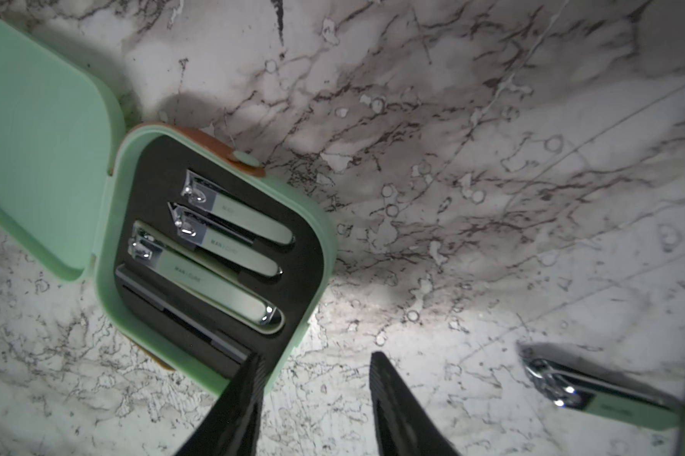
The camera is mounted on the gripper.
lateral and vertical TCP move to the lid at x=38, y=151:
Left 6 inches and up 2 inches
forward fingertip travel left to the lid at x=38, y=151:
3 inches
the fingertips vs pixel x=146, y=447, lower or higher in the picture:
Higher
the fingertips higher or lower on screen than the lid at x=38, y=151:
Lower
